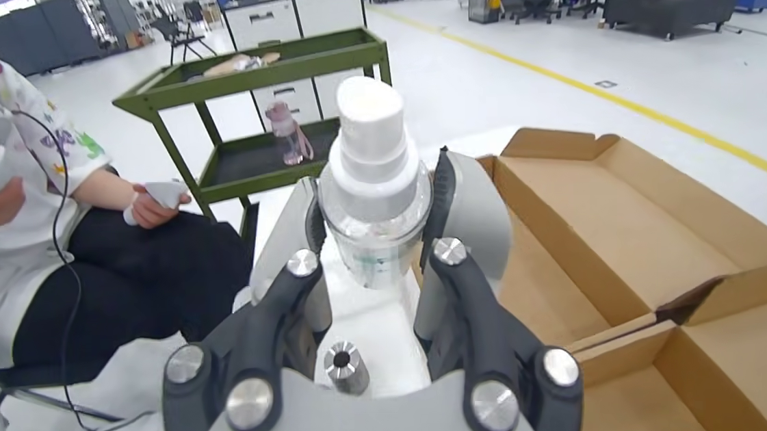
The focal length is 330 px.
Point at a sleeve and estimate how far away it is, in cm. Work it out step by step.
Pixel: (345, 368)
Endpoints: (329, 378), (363, 361)
Size in pixels = √((363 - 329)² + (378 - 361)²) = 38 px
Real size ≈ 3.7 cm
Depth = focal length × real size / size in pixels = 330 × 3.7 / 38 = 32.1 cm
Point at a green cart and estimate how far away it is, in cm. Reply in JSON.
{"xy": [261, 79], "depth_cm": 84.0}
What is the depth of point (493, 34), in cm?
364.4
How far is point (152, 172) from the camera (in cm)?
210.6
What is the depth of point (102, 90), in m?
3.77
